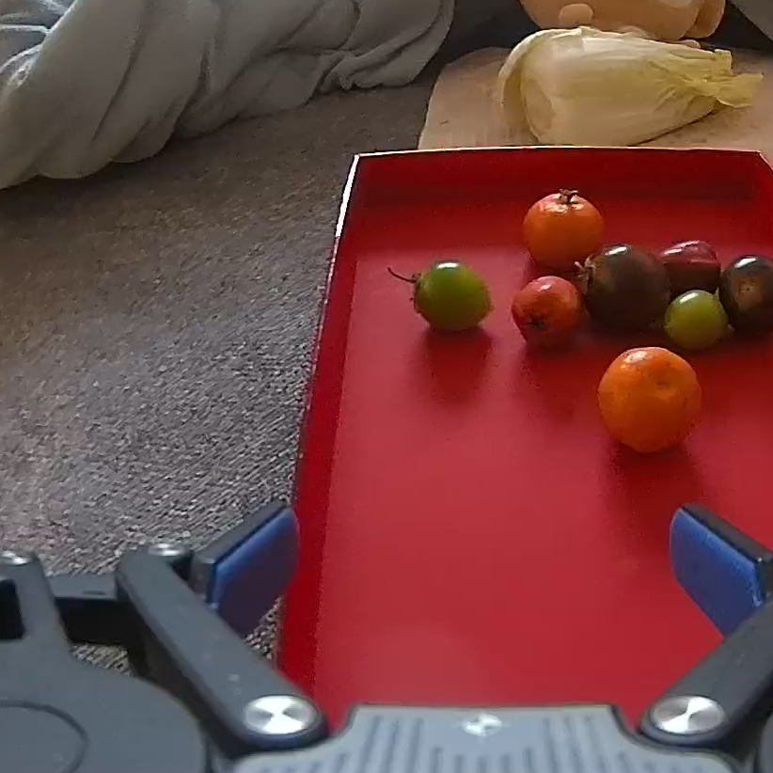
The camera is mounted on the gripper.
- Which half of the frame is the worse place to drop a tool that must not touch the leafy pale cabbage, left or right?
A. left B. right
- B
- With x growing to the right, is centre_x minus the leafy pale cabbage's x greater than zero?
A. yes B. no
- B
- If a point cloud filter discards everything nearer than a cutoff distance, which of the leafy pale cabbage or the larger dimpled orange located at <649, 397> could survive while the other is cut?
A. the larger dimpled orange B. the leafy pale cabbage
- B
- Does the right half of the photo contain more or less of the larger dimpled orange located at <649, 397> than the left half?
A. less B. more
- B
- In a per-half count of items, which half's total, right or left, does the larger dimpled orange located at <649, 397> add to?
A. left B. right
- B
